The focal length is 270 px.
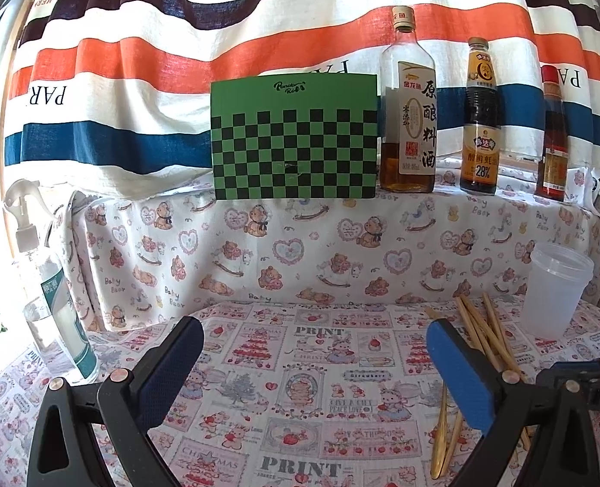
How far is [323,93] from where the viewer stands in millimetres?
229

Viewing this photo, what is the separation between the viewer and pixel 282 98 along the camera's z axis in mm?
234

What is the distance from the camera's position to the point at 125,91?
26.2 centimetres

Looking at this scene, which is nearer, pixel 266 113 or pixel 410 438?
pixel 410 438

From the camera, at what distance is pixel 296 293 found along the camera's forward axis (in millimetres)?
325

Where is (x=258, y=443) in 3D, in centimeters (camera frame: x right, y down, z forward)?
(-3.2, 14.5, 15.0)

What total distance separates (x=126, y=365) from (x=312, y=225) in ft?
0.89

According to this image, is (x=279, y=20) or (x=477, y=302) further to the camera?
(x=477, y=302)

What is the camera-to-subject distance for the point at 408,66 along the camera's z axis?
0.24 meters

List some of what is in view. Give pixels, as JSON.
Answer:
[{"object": "spray bottle", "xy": [51, 295]}]

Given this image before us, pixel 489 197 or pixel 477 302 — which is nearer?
pixel 489 197

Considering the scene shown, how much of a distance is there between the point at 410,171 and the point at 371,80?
118 millimetres

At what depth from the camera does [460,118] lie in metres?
0.31

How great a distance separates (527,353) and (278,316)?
1.011ft

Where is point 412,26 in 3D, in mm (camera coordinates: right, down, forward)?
(138, -276, 227)

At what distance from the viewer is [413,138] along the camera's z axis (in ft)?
0.89

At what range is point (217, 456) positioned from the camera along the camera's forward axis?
0.14 meters

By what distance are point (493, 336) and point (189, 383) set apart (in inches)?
12.43
